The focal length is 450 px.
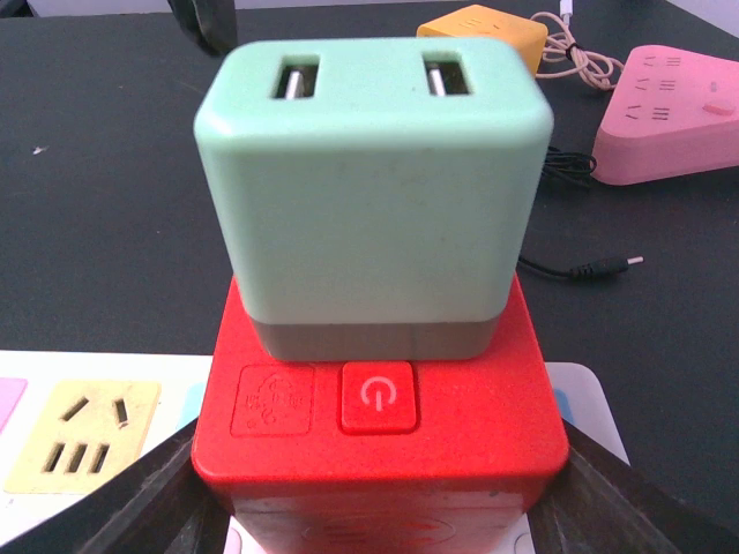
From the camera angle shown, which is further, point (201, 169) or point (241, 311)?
point (201, 169)

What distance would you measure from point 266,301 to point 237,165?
23mm

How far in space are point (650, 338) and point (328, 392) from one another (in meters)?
0.175

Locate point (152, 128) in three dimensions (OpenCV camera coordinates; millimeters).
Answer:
(-141, -100, 298)

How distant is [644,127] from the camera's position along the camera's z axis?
0.246 meters

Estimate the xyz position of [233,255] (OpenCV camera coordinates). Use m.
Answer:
(-0.018, -0.003, 0.062)

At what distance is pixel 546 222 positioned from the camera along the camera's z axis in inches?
9.54

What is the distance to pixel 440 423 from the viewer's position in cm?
7.1

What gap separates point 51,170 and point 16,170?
0.020 meters

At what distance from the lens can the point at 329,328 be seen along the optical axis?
0.233 ft

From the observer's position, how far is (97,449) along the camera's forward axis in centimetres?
12.8

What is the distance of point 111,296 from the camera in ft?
0.663

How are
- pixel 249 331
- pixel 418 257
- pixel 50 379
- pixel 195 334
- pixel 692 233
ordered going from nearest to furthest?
1. pixel 418 257
2. pixel 249 331
3. pixel 50 379
4. pixel 195 334
5. pixel 692 233

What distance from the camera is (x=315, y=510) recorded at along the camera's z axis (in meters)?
0.076

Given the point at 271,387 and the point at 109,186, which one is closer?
the point at 271,387

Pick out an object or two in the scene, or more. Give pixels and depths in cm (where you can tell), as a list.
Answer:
- pink triangular socket block [670, 110]: 25.7 cm
- red cube-shaped plastic adapter [381, 450]: 6.9 cm
- mint-green two-port USB charger [370, 173]: 5.1 cm
- yellow plug [479, 29]

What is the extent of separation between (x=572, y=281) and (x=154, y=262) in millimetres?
200

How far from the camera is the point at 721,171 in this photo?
0.279 metres
